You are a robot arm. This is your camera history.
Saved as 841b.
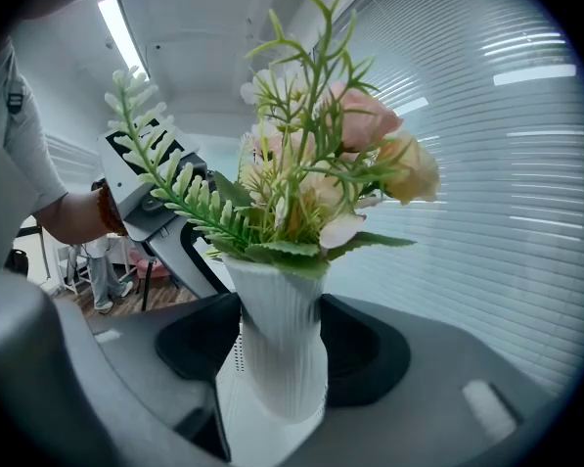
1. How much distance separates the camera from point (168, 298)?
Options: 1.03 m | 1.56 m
1.56 m
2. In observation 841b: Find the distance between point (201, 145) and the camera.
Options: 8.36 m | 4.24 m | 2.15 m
2.15 m
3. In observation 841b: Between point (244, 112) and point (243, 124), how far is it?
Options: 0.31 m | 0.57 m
0.31 m
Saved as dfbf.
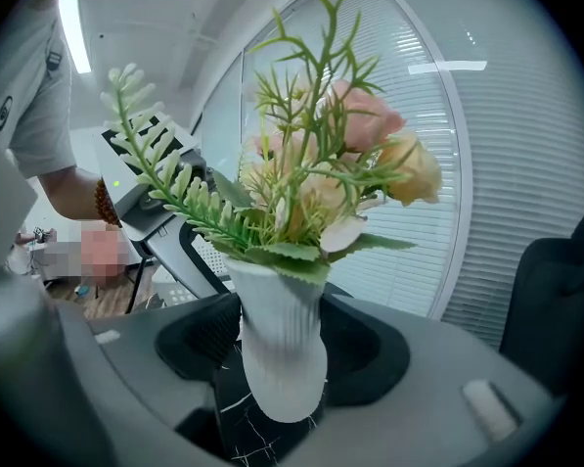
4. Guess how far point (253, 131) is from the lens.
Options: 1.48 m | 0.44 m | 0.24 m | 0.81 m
0.81 m
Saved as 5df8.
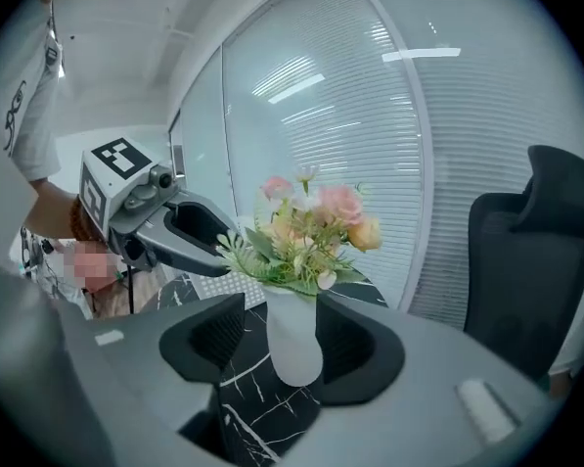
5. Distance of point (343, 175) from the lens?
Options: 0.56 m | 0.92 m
0.56 m
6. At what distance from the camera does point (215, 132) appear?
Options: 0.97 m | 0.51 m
0.97 m
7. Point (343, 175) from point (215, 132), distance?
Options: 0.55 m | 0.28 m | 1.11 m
1.11 m
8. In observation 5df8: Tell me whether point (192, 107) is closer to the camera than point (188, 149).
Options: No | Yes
Yes
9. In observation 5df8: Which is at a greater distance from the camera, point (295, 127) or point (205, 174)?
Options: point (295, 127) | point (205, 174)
point (205, 174)
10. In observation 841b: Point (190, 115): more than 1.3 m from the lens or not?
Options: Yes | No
Yes
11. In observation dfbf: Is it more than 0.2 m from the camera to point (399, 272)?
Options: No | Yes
Yes
